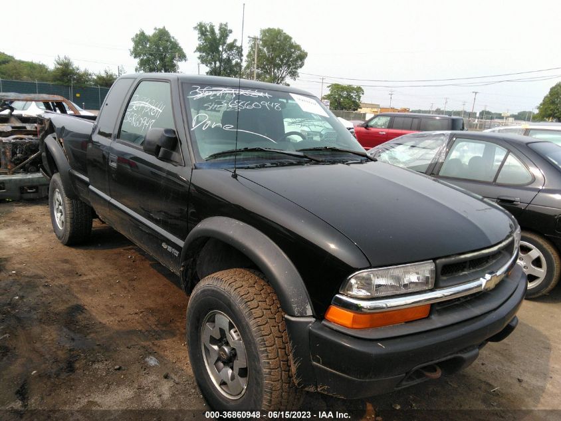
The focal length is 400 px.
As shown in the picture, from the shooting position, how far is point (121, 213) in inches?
130

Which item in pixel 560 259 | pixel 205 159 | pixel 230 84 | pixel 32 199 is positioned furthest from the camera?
pixel 32 199

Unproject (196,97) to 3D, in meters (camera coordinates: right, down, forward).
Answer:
(-0.59, -0.80, 2.83)

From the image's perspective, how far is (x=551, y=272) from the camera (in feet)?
12.5

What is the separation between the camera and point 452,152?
4.60 meters

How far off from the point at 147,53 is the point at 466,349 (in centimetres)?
7271

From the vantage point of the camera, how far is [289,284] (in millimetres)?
1779

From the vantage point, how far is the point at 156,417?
221cm

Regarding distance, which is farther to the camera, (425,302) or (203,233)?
(203,233)

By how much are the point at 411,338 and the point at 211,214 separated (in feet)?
4.01

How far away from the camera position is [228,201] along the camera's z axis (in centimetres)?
216

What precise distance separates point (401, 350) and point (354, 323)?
215 millimetres

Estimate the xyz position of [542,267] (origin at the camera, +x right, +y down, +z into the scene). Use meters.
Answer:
(2.53, 0.55, 3.87)

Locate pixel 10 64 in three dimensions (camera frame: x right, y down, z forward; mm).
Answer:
(-35825, -19388, 53089)

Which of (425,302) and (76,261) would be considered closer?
(425,302)

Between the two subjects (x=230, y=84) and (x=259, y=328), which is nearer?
(x=259, y=328)

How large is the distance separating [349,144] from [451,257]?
1.62 m

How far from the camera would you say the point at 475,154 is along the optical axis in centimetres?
445

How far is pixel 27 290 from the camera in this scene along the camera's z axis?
3582mm

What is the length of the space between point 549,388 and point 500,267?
127 cm

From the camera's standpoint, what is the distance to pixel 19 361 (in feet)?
8.56

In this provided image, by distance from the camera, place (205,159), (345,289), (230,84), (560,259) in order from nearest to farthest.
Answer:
(345,289), (205,159), (230,84), (560,259)

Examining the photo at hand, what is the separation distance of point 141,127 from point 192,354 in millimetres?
1818
